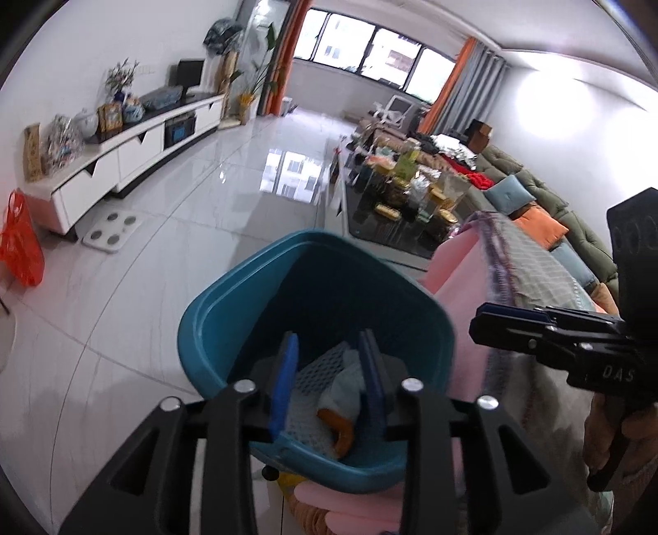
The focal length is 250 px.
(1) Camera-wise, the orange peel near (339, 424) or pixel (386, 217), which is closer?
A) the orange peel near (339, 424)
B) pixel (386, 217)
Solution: A) the orange peel near (339, 424)
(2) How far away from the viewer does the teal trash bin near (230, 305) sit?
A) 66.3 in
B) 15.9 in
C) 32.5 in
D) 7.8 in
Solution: D) 7.8 in
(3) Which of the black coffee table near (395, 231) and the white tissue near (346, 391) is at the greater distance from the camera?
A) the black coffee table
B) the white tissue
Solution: A) the black coffee table
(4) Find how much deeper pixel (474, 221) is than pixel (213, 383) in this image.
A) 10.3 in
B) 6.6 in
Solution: A) 10.3 in
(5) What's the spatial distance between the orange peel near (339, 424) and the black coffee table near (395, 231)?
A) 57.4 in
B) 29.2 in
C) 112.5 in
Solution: B) 29.2 in
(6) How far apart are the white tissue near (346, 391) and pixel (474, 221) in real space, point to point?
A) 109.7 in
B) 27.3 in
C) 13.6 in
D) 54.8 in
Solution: C) 13.6 in
